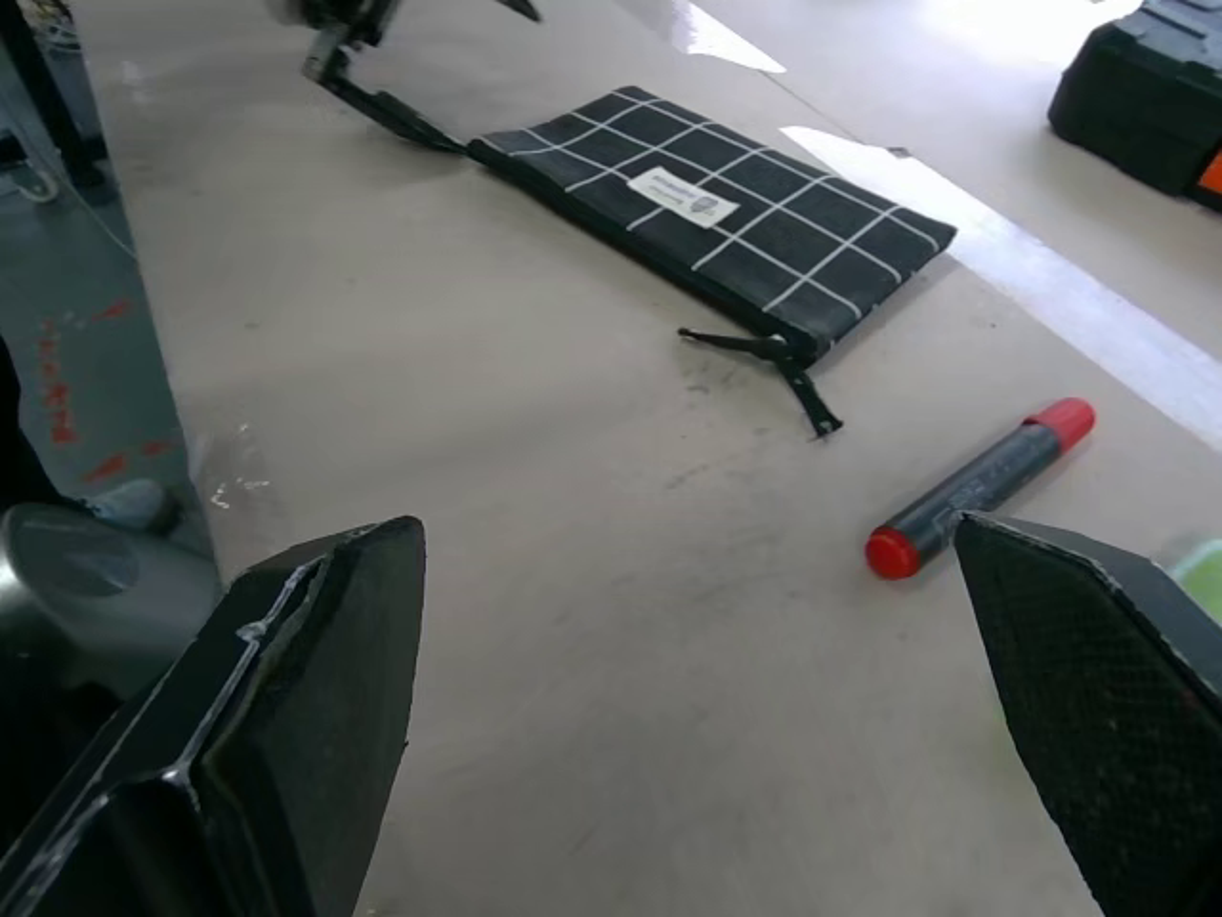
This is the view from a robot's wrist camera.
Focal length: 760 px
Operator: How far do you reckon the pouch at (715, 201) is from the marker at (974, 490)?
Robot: 18.0 cm
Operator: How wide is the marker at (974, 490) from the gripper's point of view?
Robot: 1.6 cm
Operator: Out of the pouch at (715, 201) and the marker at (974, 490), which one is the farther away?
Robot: The pouch
